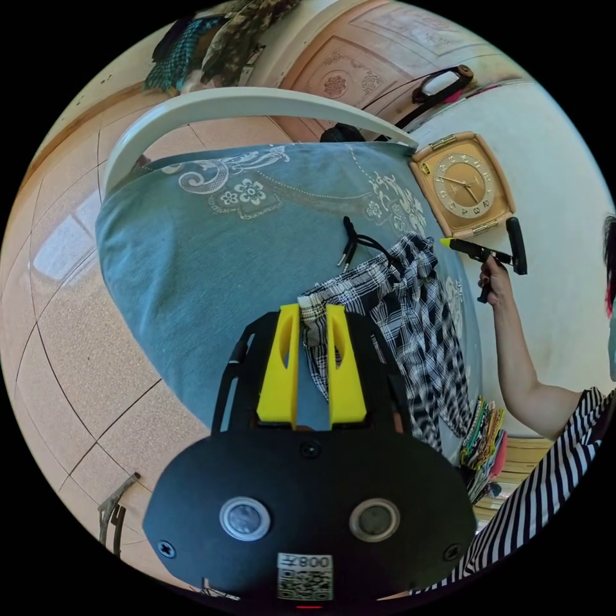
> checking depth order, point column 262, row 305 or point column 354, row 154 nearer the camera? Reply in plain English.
Point column 262, row 305 is closest.
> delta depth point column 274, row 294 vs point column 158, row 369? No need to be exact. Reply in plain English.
Something like 73 mm.
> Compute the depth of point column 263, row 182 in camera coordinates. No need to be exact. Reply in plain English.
Looks like 218 mm.
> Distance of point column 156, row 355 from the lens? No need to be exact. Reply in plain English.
Estimated at 141 mm.
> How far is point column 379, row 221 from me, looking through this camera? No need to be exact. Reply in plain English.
356 mm, roughly.
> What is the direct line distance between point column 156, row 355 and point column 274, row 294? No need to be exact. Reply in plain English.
Roughly 152 mm.
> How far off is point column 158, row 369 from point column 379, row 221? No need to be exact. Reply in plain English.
It's about 464 mm.
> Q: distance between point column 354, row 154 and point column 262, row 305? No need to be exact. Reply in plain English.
It comes to 462 mm.
